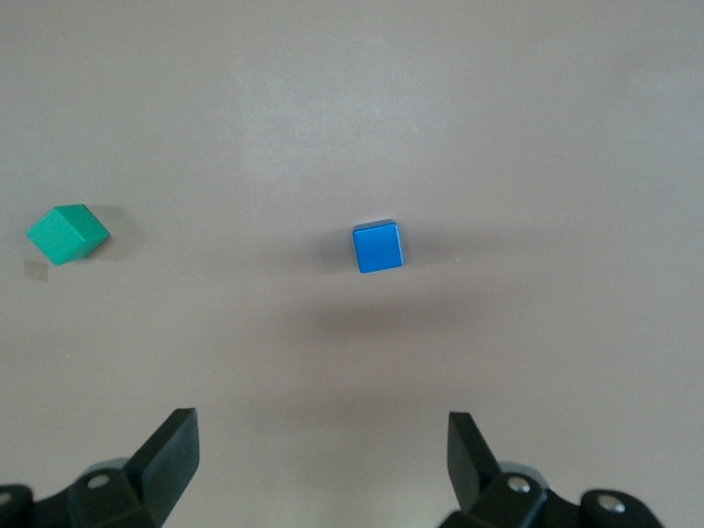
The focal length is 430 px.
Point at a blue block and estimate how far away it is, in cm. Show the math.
Location: (377, 239)
Opposite edges: (374, 223), (382, 269)
Span in the image = √((382 − 374)² + (269 − 223)²) = 47 px
Physical span ≈ 5.3 cm
Distance = focal length × physical span ÷ span in the image = 430 × 5.3 ÷ 47 = 48.5 cm
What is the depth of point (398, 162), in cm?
49.9
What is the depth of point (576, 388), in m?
0.559
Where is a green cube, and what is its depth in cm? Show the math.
Location: (69, 231)
Opposite edges: (45, 254), (91, 213)
Span in the image = √((91 − 45)² + (254 − 213)²) = 62 px
Physical span ≈ 6.7 cm
Distance = focal length × physical span ÷ span in the image = 430 × 6.7 ÷ 62 = 46.5 cm
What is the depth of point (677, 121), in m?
0.487
